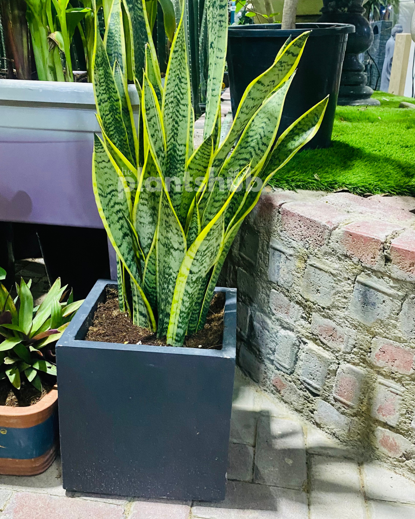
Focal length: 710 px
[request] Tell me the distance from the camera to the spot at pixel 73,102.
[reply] 1.32 m
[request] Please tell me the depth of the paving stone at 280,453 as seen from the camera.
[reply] 1.41 m
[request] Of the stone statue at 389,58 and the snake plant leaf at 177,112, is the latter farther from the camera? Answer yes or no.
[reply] no
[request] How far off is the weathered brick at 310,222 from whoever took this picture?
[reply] 1.36 m
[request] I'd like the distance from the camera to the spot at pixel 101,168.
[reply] 1.20 m
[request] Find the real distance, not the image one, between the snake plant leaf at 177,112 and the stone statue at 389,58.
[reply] 3.13 m
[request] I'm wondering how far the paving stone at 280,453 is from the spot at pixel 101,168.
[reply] 0.67 m
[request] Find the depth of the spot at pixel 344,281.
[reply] 1.33 m
